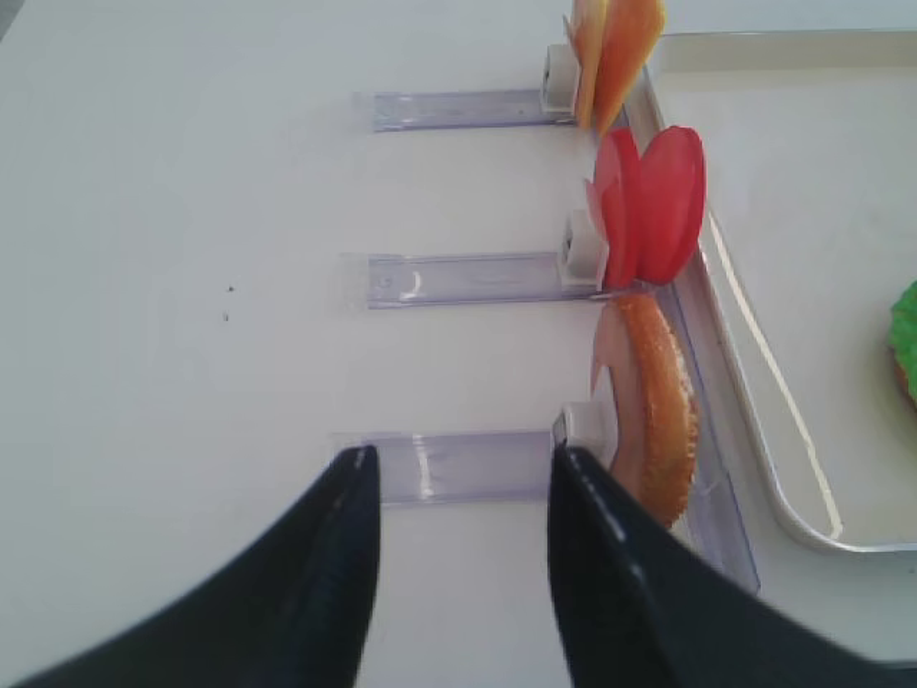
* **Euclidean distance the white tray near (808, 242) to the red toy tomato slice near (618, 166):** 15.0 cm
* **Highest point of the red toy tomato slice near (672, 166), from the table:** 8.4 cm
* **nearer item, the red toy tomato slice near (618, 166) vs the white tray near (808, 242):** the red toy tomato slice
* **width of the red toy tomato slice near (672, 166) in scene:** 2.8 cm
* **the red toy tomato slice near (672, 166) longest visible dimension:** 7.6 cm
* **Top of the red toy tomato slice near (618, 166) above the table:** 8.5 cm
